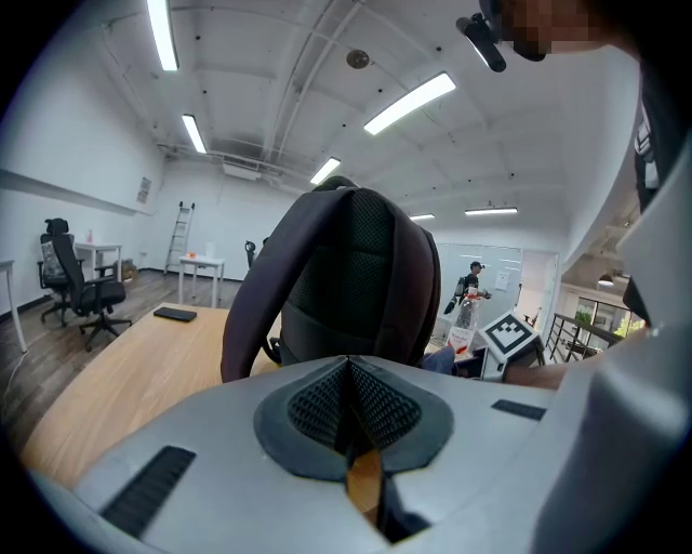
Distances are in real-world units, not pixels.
Give an estimate of the distance between pixel (209, 303) and pixel (358, 176).
=> 4.88 m
Is the distance from the camera to pixel (318, 149) greater than the distance to pixel (327, 220)?
=> yes
In this picture, how far from the camera is pixel (468, 144)?
=> 2.15 m
Kindly provide the distance between pixel (468, 144) and pixel (481, 215).
=> 2.55 m
Please report the distance between the lens and pixel (358, 176).
=> 4.45 m
